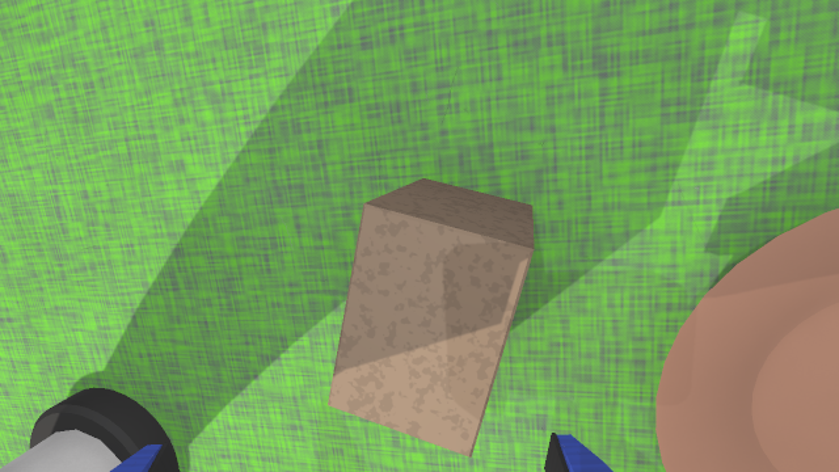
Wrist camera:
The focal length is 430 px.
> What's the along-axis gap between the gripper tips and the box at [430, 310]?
1.4 centimeters
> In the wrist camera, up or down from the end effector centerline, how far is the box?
up: 4.1 centimeters
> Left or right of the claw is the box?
right
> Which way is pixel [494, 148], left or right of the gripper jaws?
right
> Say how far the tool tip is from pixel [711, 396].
13.2 centimeters
